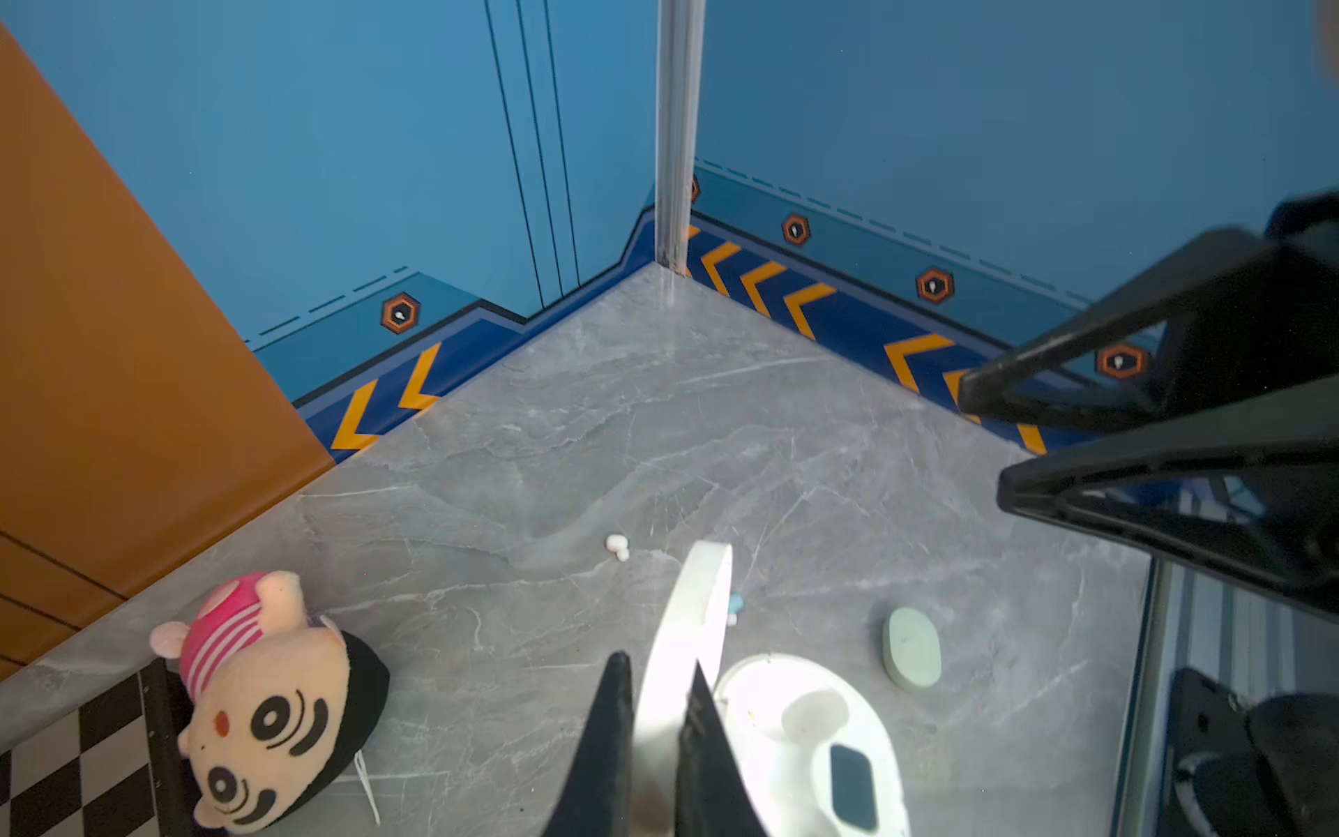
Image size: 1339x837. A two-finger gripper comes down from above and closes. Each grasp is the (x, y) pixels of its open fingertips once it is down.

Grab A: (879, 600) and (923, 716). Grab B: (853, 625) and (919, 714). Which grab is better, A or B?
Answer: A

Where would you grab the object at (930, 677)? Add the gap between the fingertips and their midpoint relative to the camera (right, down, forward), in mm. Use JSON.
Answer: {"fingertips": [[872, 612], [939, 699]], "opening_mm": 74, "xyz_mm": [217, 197, 405]}

